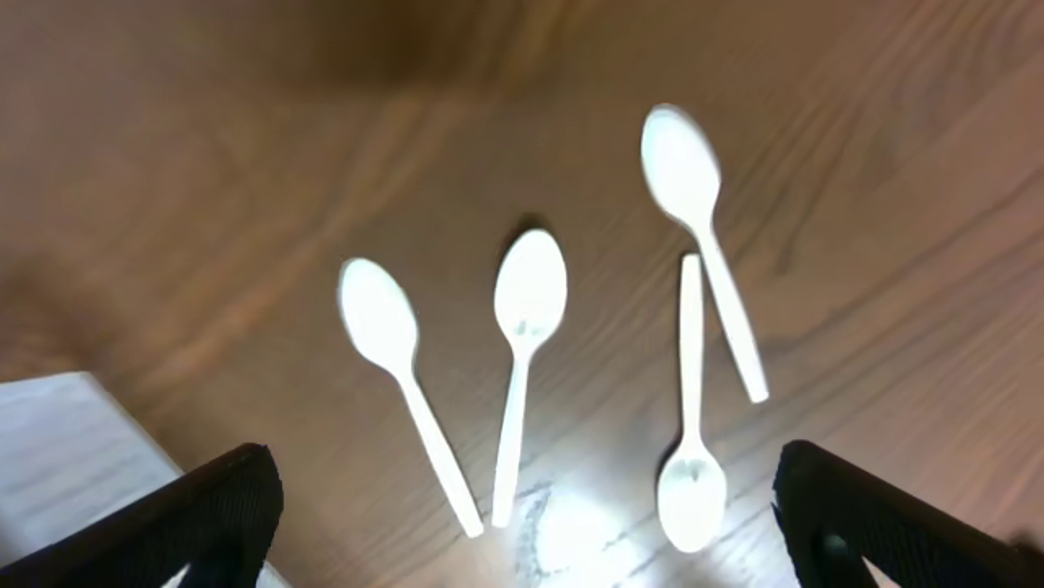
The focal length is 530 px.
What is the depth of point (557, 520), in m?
0.301
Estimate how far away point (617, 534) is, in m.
0.300
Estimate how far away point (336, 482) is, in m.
0.303
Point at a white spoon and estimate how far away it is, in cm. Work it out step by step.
Location: (379, 317)
Edge pixels: (349, 261), (482, 527)
Size in the image = sqrt((482 - 349)**2 + (527 - 261)**2) = 297 px
Actual size ~ 16.9 cm
Depth = focal length * actual size / size in the image = 530 * 16.9 / 297 = 30.2 cm
